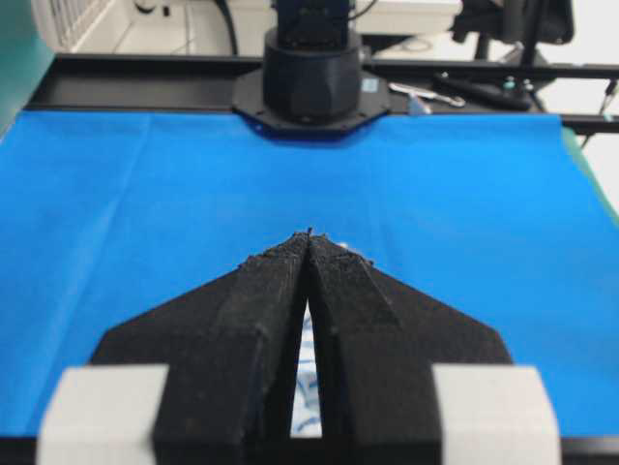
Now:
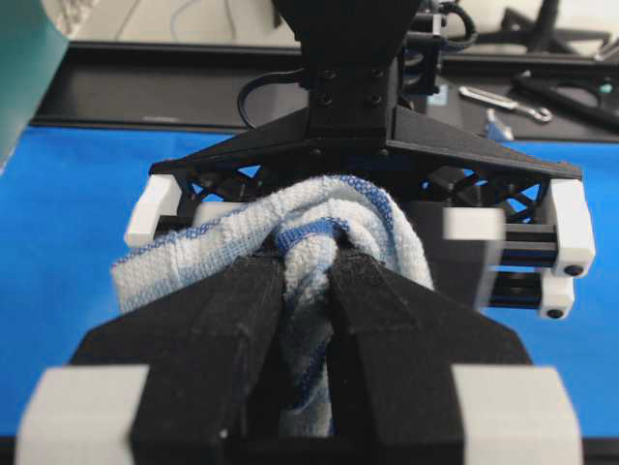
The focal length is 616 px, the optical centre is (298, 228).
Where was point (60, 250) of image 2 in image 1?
[55, 193]
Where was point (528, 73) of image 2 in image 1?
[446, 73]
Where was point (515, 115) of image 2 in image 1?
[435, 103]
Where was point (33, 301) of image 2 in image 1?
[34, 227]
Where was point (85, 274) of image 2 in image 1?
[78, 208]
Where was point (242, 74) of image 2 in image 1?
[207, 77]
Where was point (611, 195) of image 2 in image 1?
[510, 150]
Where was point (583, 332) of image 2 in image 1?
[484, 236]
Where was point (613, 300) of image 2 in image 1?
[508, 216]
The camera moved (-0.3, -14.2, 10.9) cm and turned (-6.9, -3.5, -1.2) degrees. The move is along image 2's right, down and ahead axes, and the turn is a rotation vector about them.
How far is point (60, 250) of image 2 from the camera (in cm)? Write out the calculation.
Same point in image 1: (55, 193)
Lens distortion: small
With the camera's turn undone = (55, 193) rotated by (6.9, 3.5, 1.2) degrees = (96, 115)
Disparity in y = 115 − 250 = -135 px
Pixels from centre = 115 − 228 = -113 px
Depth = (focal length × move down − pixels from centre × move ahead) / disparity = (616 × (-14.2) − (-113) × 10.9) / (-135) = (-8747.2 − (-1231.7)) / (-135) = -7515.5 / (-135) = 55.7 cm
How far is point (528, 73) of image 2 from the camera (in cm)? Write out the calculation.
Same point in image 1: (446, 73)
Lens distortion: small
With the camera's turn undone = (446, 73) rotated by (6.9, 3.5, 1.2) degrees = (497, -8)
Disparity in y = -8 − 73 = -81 px
Pixels from centre = -8 − 228 = -236 px
Depth = (focal length × move down − pixels from centre × move ahead) / disparity = (616 × (-14.2) − (-236) × 10.9) / (-81) = (-8747.2 − (-2572.4)) / (-81) = -6174.8 / (-81) = 76.2 cm
